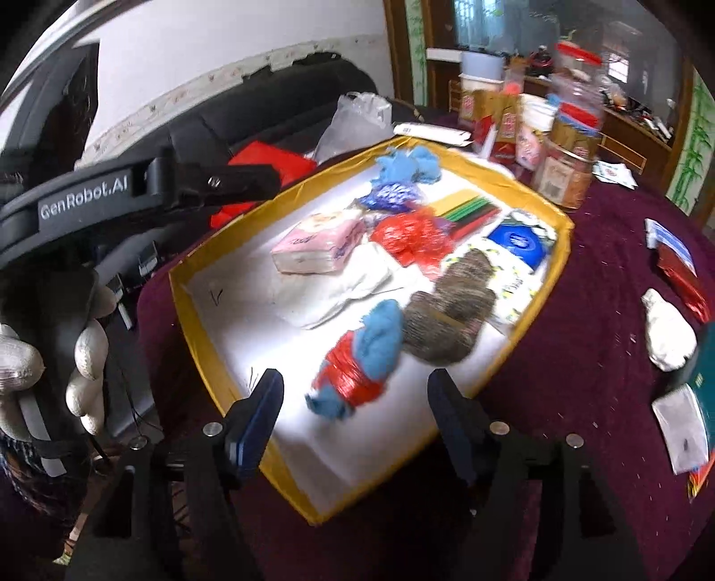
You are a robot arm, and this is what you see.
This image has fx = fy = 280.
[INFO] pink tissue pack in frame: YES.
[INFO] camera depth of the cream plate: Not in view.
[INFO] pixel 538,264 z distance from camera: 199 mm.
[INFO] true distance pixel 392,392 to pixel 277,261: 130 mm.
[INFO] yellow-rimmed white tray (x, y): 196,322
